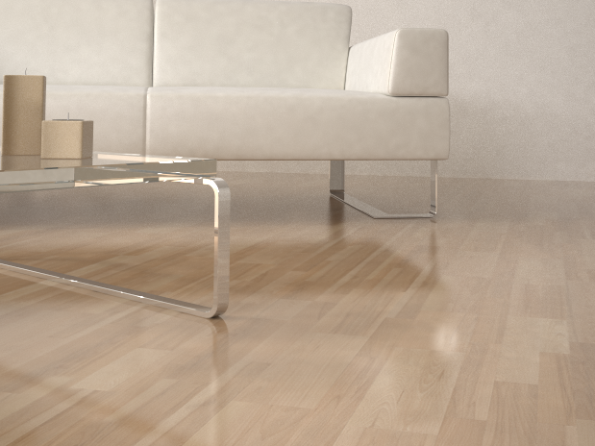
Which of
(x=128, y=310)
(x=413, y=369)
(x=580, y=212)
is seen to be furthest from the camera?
(x=580, y=212)

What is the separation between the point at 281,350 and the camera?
3.98ft

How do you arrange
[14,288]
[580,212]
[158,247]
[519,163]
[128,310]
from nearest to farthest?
1. [128,310]
2. [14,288]
3. [158,247]
4. [580,212]
5. [519,163]

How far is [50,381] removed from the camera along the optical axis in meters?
1.08

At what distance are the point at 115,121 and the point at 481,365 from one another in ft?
4.83

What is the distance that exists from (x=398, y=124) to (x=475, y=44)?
1874 millimetres

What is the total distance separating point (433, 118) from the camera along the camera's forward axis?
246 centimetres

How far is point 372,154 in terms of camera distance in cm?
245

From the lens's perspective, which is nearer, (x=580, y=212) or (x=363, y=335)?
(x=363, y=335)

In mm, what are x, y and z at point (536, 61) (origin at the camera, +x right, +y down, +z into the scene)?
(1178, -781, 4045)

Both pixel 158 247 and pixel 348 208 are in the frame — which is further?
pixel 348 208

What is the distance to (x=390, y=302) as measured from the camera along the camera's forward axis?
1.50m

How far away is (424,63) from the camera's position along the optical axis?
7.98 ft

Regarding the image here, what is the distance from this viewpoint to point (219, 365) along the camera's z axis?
3.75ft

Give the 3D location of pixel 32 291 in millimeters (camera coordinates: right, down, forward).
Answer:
(-477, 119, 1580)

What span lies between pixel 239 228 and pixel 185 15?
37.9 inches

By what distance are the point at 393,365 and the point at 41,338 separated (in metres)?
0.51

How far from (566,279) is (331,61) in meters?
1.53

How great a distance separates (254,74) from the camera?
297 centimetres

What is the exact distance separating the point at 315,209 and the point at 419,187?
926mm

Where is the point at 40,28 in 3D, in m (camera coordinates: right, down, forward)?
(-0.89, -0.67, 2.87)

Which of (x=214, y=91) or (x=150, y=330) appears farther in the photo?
(x=214, y=91)

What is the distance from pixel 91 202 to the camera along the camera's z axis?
9.96ft
